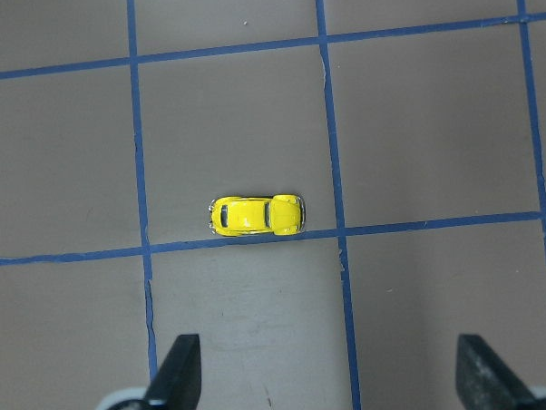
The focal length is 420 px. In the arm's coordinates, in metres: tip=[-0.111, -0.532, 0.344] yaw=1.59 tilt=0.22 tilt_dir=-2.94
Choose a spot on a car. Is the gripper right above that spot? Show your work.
Car: pixel (278, 214)
Where the gripper would land: (318, 270)
Offset right in the image: about -0.044 m
Offset up in the image: about 0.066 m
Image right, in the arm's axes = (cos(yaw), sin(yaw)) = (cos(1.59), sin(1.59)) = (-0.019, 1.000)
Image up, in the arm's axes = (-sin(yaw), cos(yaw)) = (-1.000, -0.019)
Move = offset right * image right + offset up * image up = -0.044 * (-0.019, 1.000) + 0.066 * (-1.000, -0.019) = (-0.065, -0.045) m
Target = tip + move = (-0.111, -0.532) + (-0.065, -0.045) = (-0.176, -0.577) m
Distance to move = sqrt((-0.065)^2 + (-0.045)^2) = 0.079 m
Lined up (within 0.02 m)? 0.079 >= 0.02, so no
